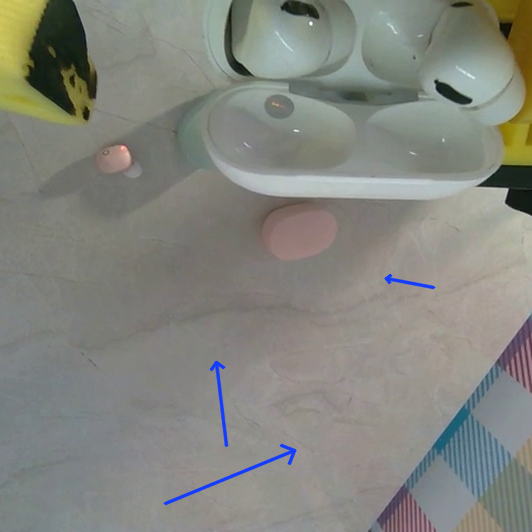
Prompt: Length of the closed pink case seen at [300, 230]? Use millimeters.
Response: 62

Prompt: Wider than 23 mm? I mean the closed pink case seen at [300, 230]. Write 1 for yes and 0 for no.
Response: 1

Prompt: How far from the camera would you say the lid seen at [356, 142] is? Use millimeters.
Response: 89

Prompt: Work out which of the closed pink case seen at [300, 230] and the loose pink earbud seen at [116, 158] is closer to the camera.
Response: loose pink earbud

